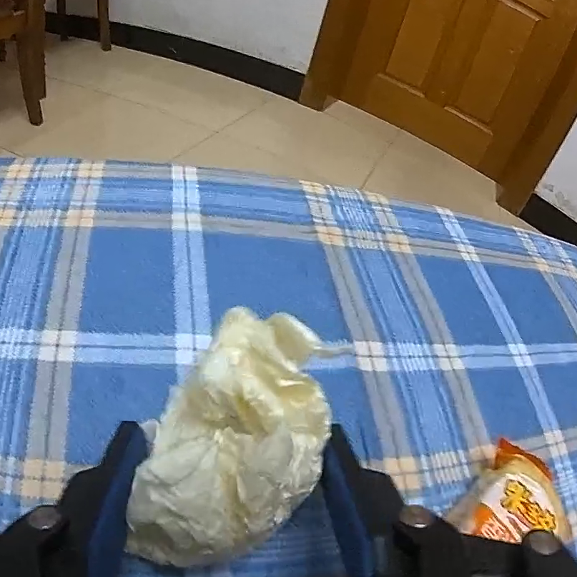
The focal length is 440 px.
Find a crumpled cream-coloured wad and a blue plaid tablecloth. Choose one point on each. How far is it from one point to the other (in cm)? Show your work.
Crumpled cream-coloured wad: pixel (235, 456), depth ≈ 9.6 cm
Blue plaid tablecloth: pixel (112, 277), depth ≈ 16.4 cm
Offset across the image ≈ 6.7 cm
Depth offset = 16.4 - 9.6 = 6.8 cm
Distance = sqrt(offset across the image^2 + depth offset^2) = sqrt(6.7^2 + 6.8^2) = 9.5 cm
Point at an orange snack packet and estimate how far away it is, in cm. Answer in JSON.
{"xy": [513, 505], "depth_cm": 10.7}
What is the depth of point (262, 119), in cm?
146.5
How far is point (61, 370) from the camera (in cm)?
13.6
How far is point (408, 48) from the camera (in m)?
1.413
